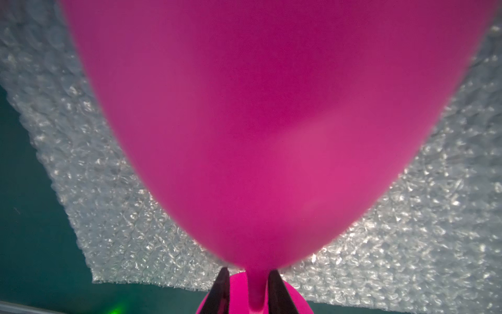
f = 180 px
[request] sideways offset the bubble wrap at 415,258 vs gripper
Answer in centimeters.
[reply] 11.0 centimeters to the right
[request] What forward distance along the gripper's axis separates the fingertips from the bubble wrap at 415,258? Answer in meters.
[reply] 0.013 meters
